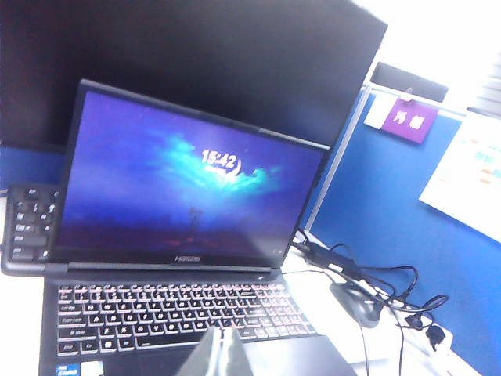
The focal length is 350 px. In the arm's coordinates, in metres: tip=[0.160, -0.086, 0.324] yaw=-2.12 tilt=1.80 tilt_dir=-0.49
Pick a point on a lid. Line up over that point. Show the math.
Lid: pixel (181, 189)
Where the gripper would land: below the picture
Error right in the picture ≈ -0.073 m
Error up in the picture ≈ 0.380 m
Picture right, in the arm's axes = (cos(yaw), sin(yaw)) = (cos(-2.12), sin(-2.12)) = (-0.522, -0.853)
Picture up, in the arm's axes = (-sin(yaw), cos(yaw)) = (0.853, -0.522)
Move = error right × picture right + error up × picture up = -0.073 × (-0.522, -0.853) + 0.380 × (0.853, -0.522) = (0.362, -0.136) m
New position = tip + move = (0.160, -0.086) + (0.362, -0.136) = (0.522, -0.222) m
Distance to move = √(0.362² + (-0.136)²) = 0.387 m
Lined up before the move (within 0.02 m)? 0.387 ≥ 0.02, so no
